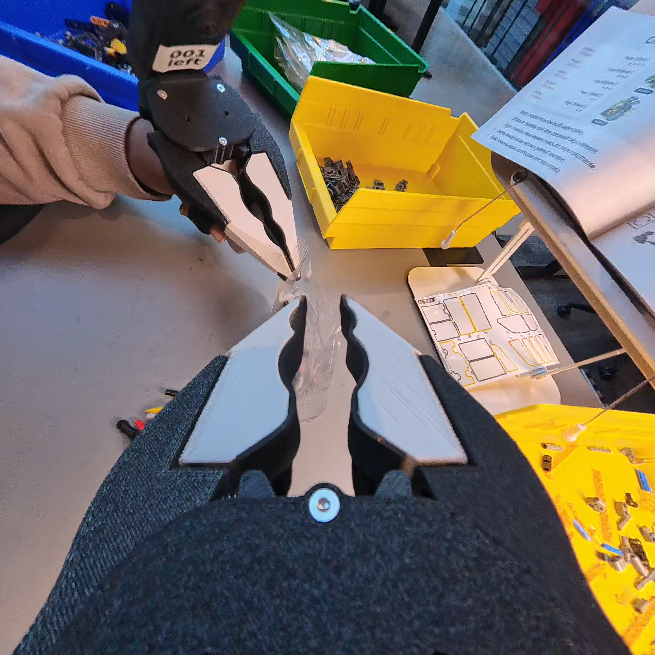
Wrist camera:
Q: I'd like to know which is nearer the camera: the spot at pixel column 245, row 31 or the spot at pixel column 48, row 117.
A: spot at pixel column 48, row 117
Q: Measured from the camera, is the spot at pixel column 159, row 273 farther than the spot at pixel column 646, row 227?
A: Yes.
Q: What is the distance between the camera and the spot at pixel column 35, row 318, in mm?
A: 232
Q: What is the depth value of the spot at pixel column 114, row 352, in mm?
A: 238
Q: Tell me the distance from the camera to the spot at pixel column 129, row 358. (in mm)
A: 239
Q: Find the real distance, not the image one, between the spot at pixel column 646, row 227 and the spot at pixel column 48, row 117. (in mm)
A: 446
